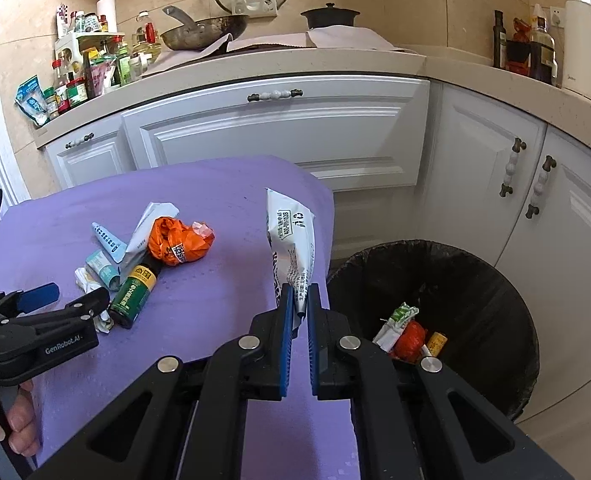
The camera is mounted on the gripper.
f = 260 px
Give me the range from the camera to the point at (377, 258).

approximately 33.2 centimeters

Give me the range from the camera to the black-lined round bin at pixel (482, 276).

approximately 28.0 centimeters

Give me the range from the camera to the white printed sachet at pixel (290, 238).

approximately 14.2 centimeters

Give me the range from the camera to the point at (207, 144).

approximately 56.8 centimeters

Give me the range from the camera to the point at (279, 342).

approximately 8.1 centimeters

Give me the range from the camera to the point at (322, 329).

approximately 8.8 centimeters

